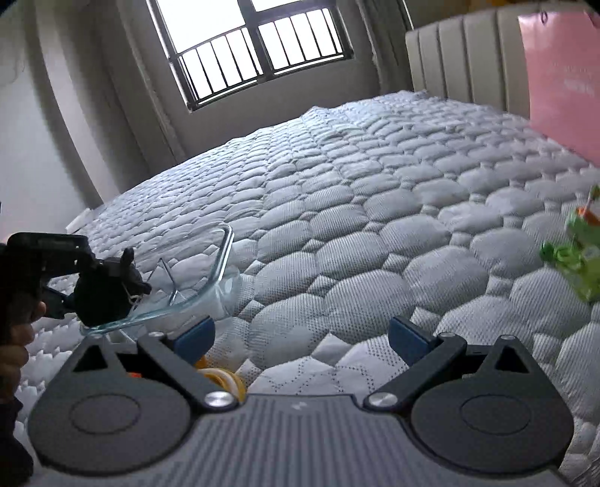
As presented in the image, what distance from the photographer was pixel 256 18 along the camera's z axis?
153.2 cm

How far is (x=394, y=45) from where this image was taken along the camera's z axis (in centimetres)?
149.2

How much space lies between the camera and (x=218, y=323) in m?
0.251

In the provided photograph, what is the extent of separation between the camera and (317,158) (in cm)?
56.3

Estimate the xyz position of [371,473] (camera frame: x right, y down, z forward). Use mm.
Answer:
(13, 39, 36)

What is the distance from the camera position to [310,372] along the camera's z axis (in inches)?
7.01

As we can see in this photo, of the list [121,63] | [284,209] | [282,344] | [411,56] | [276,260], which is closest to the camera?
[282,344]

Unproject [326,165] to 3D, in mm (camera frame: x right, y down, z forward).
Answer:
(51, -161, 503)

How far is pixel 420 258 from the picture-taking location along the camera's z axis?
0.773ft

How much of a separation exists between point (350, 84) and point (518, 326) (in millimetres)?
2086

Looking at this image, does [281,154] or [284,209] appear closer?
[284,209]

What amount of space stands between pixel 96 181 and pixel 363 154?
5.565ft

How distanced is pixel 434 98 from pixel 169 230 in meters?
0.975

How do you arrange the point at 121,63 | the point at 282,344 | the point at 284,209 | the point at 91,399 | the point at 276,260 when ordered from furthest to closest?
1. the point at 121,63
2. the point at 284,209
3. the point at 276,260
4. the point at 282,344
5. the point at 91,399

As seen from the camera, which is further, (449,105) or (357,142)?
(449,105)

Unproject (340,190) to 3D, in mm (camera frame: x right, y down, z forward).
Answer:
(59, -90, 398)

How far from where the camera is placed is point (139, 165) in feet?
6.226

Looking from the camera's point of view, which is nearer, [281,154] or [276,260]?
[276,260]

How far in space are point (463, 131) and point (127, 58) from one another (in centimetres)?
232.8

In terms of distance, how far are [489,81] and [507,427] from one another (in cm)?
95.4

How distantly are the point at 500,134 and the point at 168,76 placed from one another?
220.9 cm

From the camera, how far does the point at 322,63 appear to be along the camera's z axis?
1.699 meters

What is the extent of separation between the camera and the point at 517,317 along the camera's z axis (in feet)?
0.484
